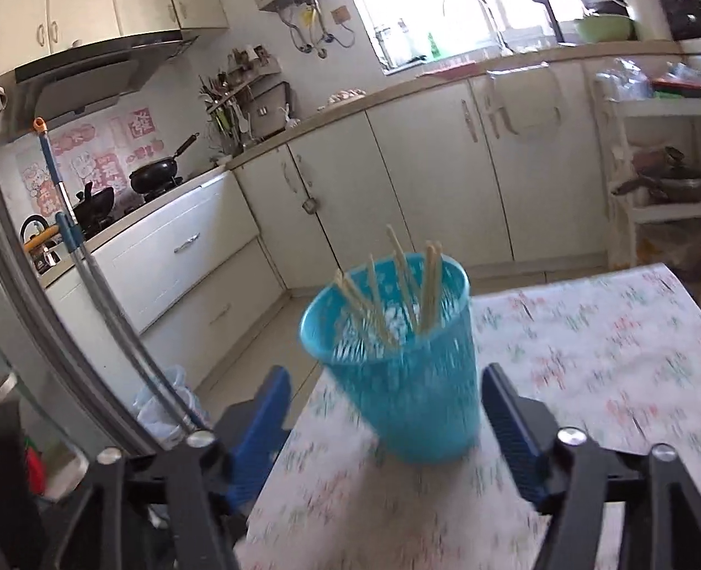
**Question:** Compute the depth of the chopsticks near [403, 285] in camera coordinates. (in cm)
**Answer:** That's 29.6 centimeters.

**Question:** Has the holder near [414, 375] got more than 9 centimeters of space between it and the camera? (yes/no)
**Answer:** yes

**Question:** Of the two, the white shelf rack near [668, 175] and the small table near [635, 358], which is closest to the camera?
**Answer:** The small table, I think.

